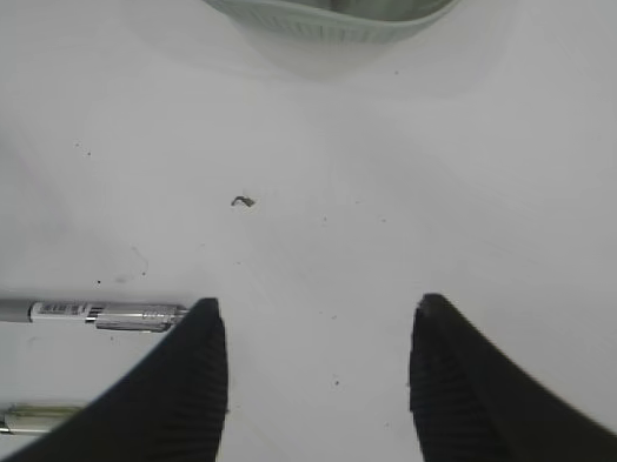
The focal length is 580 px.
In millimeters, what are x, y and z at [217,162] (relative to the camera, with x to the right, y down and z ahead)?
(-54, -40, 341)

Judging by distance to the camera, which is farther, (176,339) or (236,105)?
(236,105)

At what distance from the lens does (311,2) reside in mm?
328

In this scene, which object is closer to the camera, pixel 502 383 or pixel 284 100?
pixel 502 383

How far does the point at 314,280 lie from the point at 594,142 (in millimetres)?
182

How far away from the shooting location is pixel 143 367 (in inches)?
3.65

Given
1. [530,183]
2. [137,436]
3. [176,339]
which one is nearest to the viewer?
[137,436]

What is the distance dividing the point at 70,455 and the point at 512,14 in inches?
13.10

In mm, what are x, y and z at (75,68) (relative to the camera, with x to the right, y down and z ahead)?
(-136, -96, 338)

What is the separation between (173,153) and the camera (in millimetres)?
341

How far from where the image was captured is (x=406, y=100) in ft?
1.097

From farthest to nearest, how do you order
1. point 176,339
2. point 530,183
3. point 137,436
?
point 530,183, point 176,339, point 137,436

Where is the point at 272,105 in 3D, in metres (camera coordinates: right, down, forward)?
(-0.021, -0.074, 0.337)

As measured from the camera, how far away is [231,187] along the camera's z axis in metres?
0.341

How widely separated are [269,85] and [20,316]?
19.6cm

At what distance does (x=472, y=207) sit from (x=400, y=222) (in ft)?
0.141

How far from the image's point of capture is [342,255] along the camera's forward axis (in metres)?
0.343

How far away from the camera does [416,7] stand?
31.4cm

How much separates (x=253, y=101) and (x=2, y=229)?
0.166m

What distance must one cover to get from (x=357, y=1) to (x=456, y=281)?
17.4cm

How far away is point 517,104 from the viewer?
33.2cm

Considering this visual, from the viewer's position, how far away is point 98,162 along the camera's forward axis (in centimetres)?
34.3
